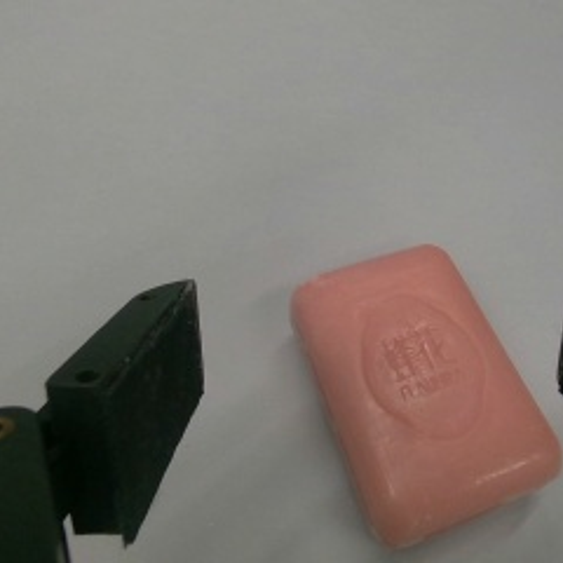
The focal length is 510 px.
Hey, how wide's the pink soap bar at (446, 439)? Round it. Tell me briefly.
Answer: The pink soap bar at (446, 439) measures 5 centimeters across.
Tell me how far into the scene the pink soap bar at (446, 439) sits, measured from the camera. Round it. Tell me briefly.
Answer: The pink soap bar at (446, 439) sits 13 centimeters from the camera.
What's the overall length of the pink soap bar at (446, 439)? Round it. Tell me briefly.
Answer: From one end to the other, the pink soap bar at (446, 439) is roughly 7 centimeters.
